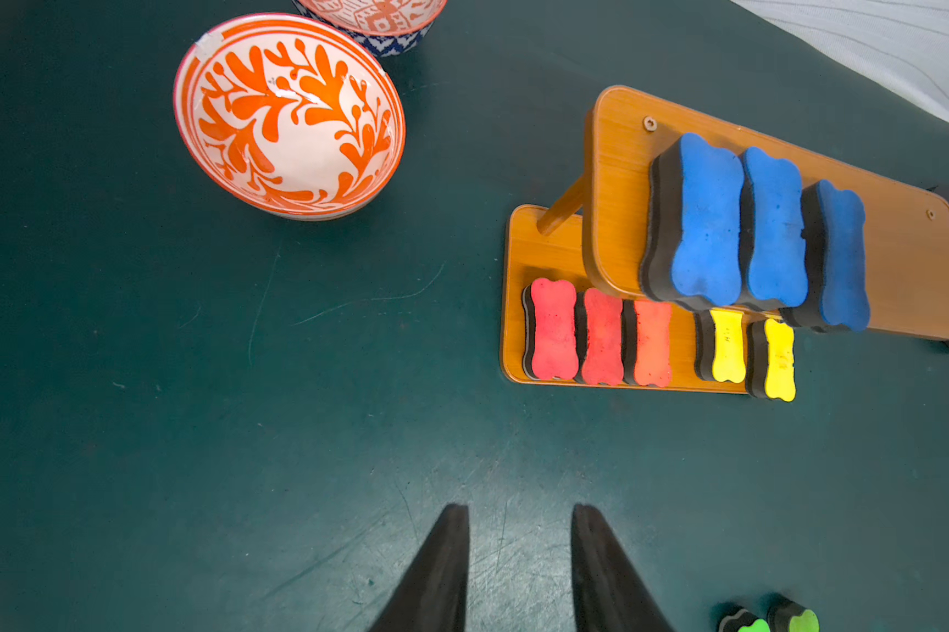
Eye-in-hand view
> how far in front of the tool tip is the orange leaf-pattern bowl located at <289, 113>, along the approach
Projected onto the approach axis, the distance from the fingertips to the orange leaf-pattern bowl located at <289, 113> comes to 8 in.
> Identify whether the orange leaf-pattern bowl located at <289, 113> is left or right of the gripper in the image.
Measured against the claw, the orange leaf-pattern bowl located at <289, 113> lies left.
